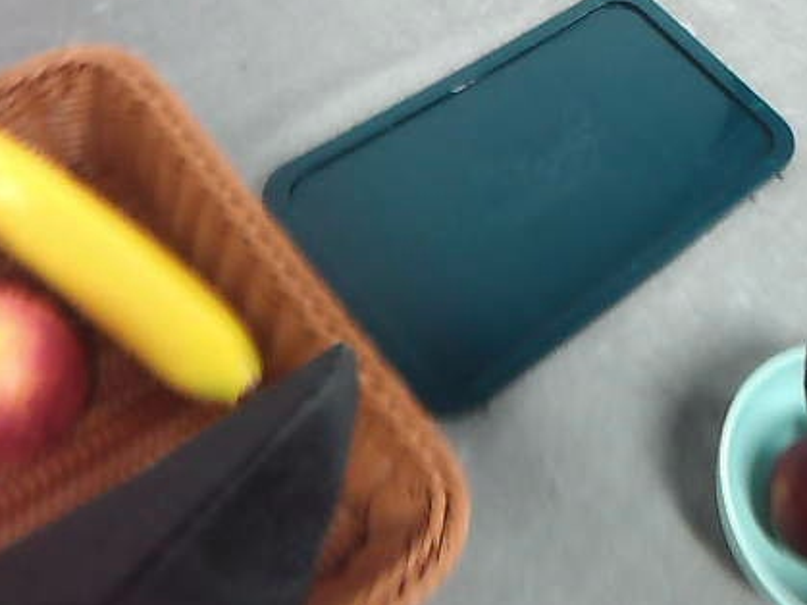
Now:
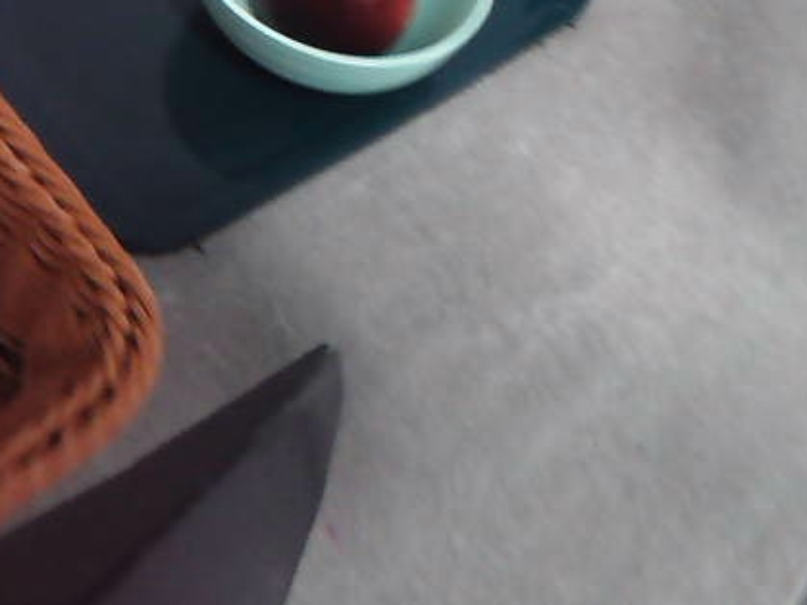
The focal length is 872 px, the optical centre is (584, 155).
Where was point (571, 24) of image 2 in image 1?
[778, 175]
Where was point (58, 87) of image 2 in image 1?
[380, 287]
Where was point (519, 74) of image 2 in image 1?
[733, 229]
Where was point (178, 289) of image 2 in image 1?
[473, 447]
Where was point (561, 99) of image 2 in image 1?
[774, 248]
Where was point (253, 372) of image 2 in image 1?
[534, 516]
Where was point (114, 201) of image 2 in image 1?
[424, 377]
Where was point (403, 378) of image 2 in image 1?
[653, 519]
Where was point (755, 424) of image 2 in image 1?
out of view
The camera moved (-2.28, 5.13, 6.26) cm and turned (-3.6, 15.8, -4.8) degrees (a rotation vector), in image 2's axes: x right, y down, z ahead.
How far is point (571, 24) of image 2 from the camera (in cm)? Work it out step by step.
Match in image 1: (778, 175)
Lens distortion: small
With the camera's turn undone = (778, 175) rotated by (3.6, -15.8, 4.8) degrees = (535, 126)
Parallax in y = 126 - 24 = 102 px
Pixels from centre = 126 - 155 = -29 px
Depth = (focal length · move down - pixels from centre · move ahead) / parallax = (872 · 5.13 - (-29) · 6.26) / 102 = (4473.36 - (-181.54)) / 102 = 4654.9 / 102 = 45.6 cm
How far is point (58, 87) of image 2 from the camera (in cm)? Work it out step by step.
Match in image 1: (380, 287)
Lens distortion: small
With the camera's turn undone = (380, 287) rotated by (3.6, -15.8, 4.8) degrees = (95, 213)
Parallax in y = 213 - 87 = 126 px
Pixels from centre = 213 - 155 = 58 px
Depth = (focal length · move down - pixels from centre · move ahead) / parallax = (872 · 5.13 - 58 · 6.26) / 126 = (4473.36 - 363.08) / 126 = 4110.28 / 126 = 32.6 cm
